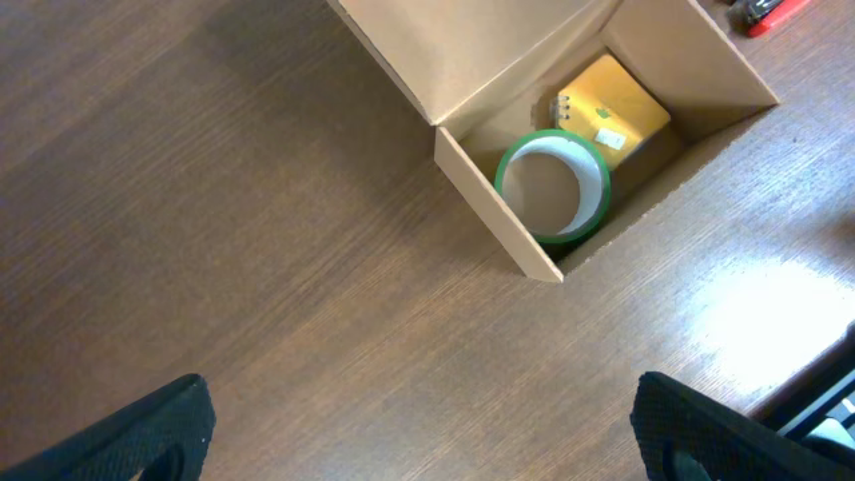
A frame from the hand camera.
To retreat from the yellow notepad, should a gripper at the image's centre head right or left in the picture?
left
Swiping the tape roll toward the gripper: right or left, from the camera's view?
left
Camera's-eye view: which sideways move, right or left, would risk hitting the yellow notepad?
right
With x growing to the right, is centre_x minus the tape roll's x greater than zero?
no
